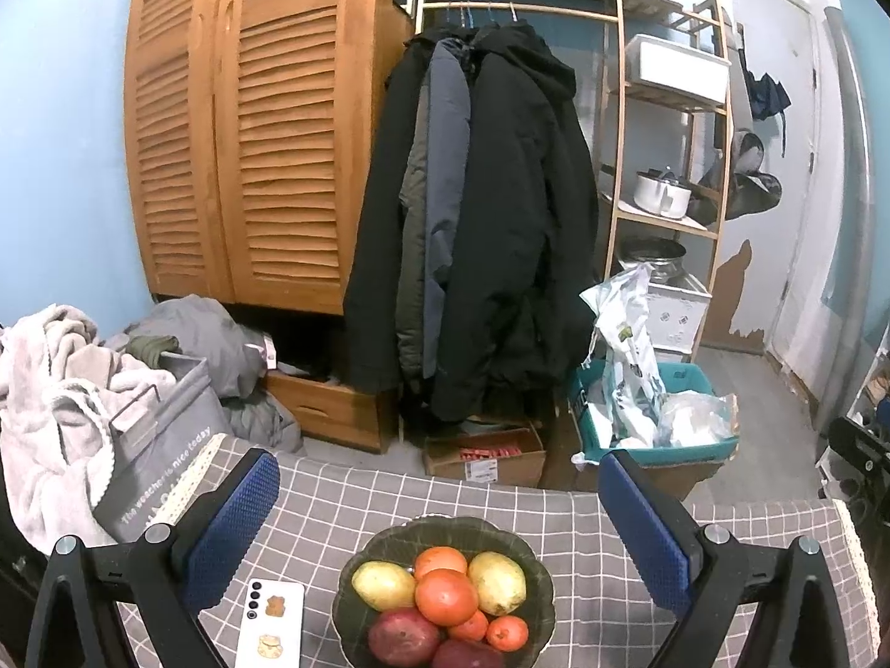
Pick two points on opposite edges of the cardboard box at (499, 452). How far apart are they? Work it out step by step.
Physical span ≈ 29.2 cm
Endpoints: (425, 446), (544, 457)
Span in the image = sqrt((544 - 425)^2 + (457 - 446)^2) = 120 px
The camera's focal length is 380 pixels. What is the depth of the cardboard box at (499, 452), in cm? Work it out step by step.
Distance = focal length * physical span / span in the image = 380 * 29.2 / 120 = 92.5 cm
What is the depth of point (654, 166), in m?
0.915
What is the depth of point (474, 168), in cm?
57.6
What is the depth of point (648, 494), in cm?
8.0
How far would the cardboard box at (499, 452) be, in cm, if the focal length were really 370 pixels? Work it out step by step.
Distance = focal length * physical span / span in the image = 370 * 29.2 / 120 = 90.0 cm
